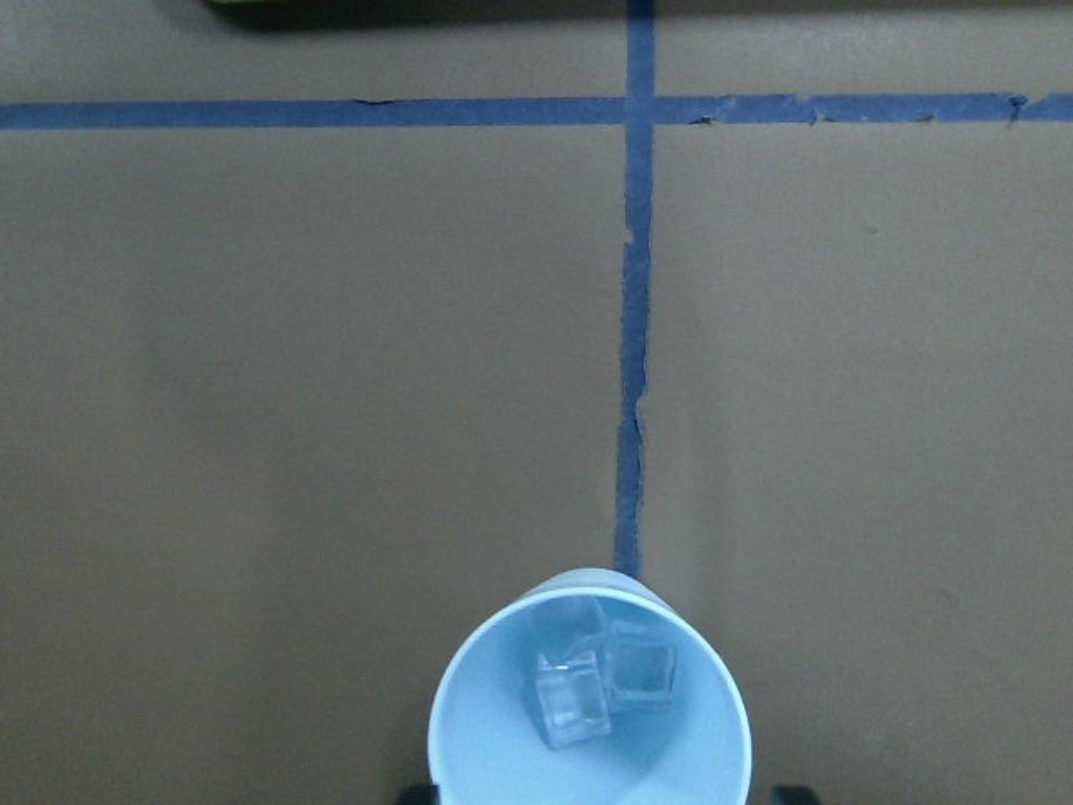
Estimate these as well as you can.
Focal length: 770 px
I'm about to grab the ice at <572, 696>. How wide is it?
0.021 metres

